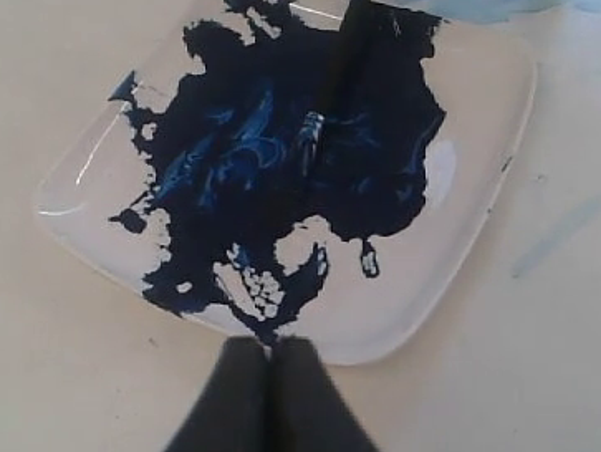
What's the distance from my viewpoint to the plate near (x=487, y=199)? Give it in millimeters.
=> 433 mm from the camera.
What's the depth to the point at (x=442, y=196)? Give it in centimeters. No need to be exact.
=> Estimated at 44 cm.
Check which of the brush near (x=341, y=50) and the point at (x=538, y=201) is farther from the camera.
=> That would be the brush near (x=341, y=50).
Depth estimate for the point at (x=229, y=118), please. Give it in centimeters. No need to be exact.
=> Somewhere near 49 cm.
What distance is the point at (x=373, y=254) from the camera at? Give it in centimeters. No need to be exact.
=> About 43 cm.
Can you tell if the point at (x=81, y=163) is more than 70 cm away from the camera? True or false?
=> false
